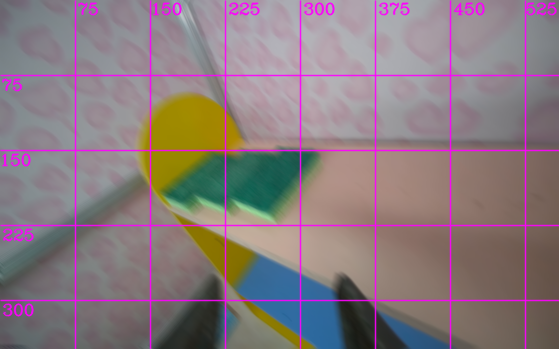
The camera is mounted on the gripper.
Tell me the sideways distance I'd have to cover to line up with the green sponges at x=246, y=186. Left by 4.1 cm.
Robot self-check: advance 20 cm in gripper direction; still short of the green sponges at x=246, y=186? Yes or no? No.
